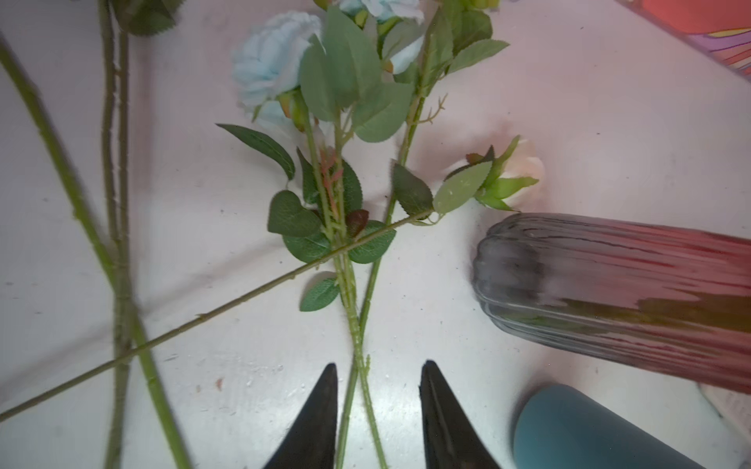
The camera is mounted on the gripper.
State the gripper-frame displacement from the fingertips to the leaf at [462, 184]. Right 6.1 cm, then up 3.1 cm, then forward 11.7 cm
how far do the fingers have to go forward to get to the stem at [170, 334] 5.9 cm
Tell me the sideways distance I'd have to cover to line up with the stem at [170, 334]. Left 13.2 cm
